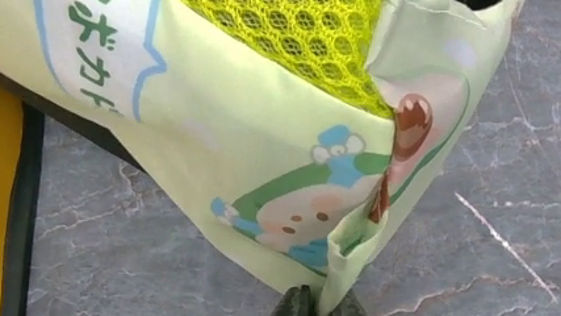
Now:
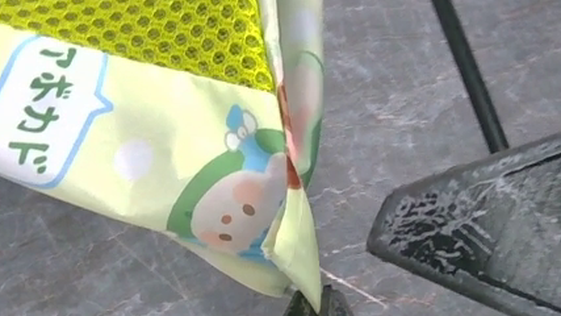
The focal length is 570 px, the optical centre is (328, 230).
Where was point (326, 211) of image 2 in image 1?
[509, 147]
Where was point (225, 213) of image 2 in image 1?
moved
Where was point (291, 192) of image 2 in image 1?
moved
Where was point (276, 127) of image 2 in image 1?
moved
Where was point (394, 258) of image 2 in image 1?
moved
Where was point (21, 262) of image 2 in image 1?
hidden
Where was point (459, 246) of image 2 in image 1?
moved
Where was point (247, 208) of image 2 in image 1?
moved
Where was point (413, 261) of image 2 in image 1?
moved
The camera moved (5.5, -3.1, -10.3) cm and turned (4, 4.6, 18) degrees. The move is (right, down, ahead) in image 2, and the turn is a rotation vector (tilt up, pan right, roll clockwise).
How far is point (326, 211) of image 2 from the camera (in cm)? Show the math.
Match in image 1: (509, 147)
Lens distortion: small
Corrected for the turn = (509, 147) rotated by (-4, -4.6, -18) degrees = (432, 145)
Disparity in x = 432 − 326 = 106 px
Pixels from centre = 432 − 328 = 104 px
Depth = (focal length × move right − pixels from centre × move ahead) ÷ disparity = (570 × 5.5 − 104 × (-10.3)) ÷ 106 = (3135 − (-1071.2)) ÷ 106 = 4206.2 ÷ 106 = 39.7 cm
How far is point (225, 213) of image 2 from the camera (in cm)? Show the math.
Match in image 1: it moved, so can't triangulate
Estimated depth ≈ 12.1 cm
